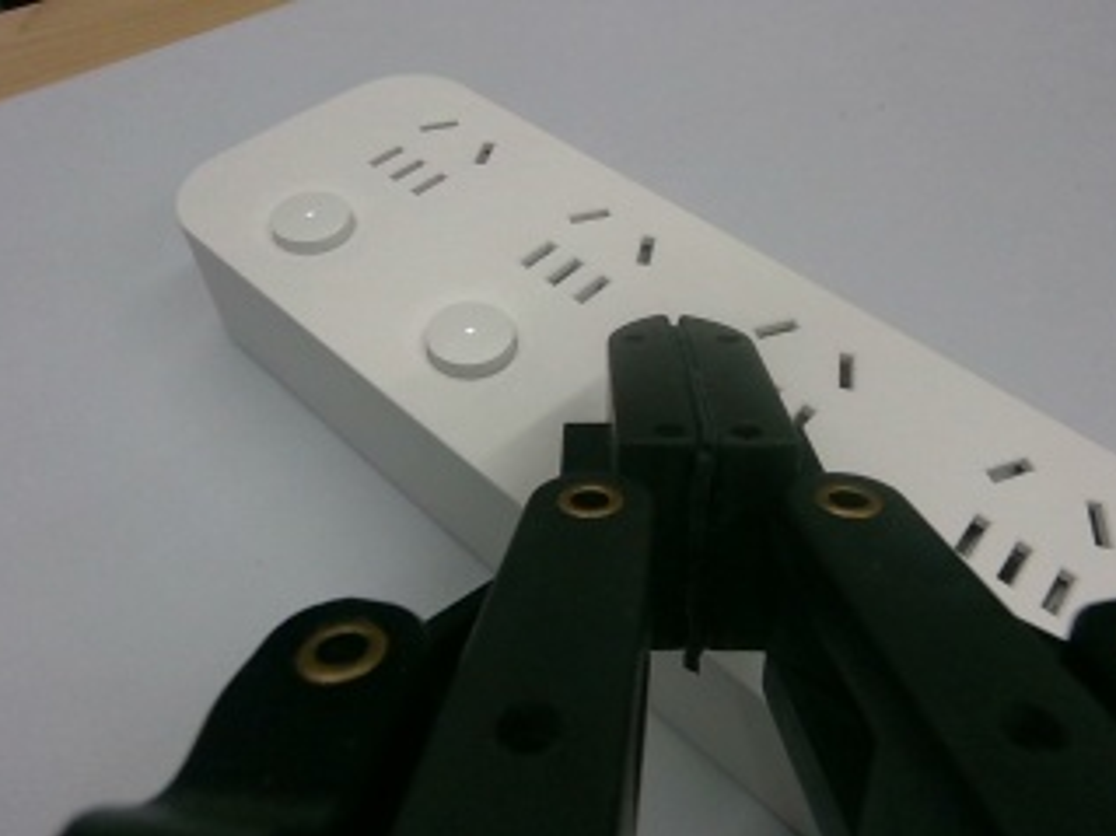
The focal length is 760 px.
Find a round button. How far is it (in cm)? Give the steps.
Location: (474, 330)
Edge pixels: (425, 341), (516, 341)
Apparent span = 516 - 425 = 91 px
Actual span: about 1.5 cm
Distance = focal length * actual span / apparent span = 760 * 1.5 / 91 = 12.5 cm
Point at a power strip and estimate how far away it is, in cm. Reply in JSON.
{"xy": [432, 257], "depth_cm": 13.7}
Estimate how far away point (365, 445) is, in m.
0.141
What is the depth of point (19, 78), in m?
0.250
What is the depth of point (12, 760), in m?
0.114
